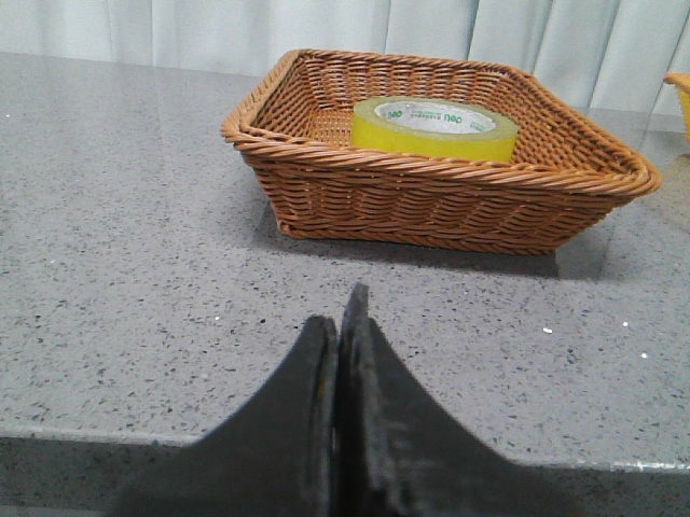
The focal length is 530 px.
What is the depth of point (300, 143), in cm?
26.7
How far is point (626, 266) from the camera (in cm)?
33.0
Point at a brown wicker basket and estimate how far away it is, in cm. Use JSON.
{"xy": [432, 200], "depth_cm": 28.5}
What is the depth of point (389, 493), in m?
0.06
